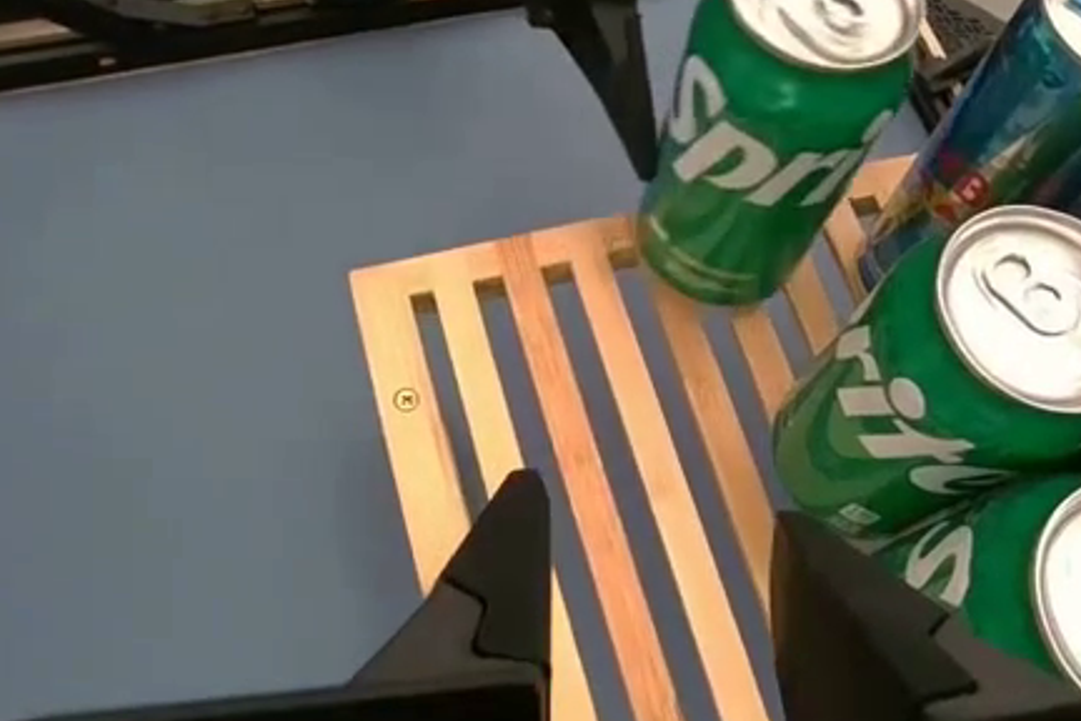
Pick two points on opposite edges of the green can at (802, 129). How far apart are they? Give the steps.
Real size ≈ 5.9 cm
Edge pixels: (673, 95), (873, 149)
Size in the image = √((873 - 673)² + (149 - 95)²) = 207 px
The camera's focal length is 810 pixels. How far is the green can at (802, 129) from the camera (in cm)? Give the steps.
Distance = focal length × real size / size in the image = 810 × 5.9 / 207 = 23.1 cm
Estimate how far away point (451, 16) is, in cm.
55.8
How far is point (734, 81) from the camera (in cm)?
21.1
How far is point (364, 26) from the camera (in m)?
0.545
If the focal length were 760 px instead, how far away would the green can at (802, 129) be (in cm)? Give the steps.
Distance = focal length × real size / size in the image = 760 × 5.9 / 207 = 21.7 cm
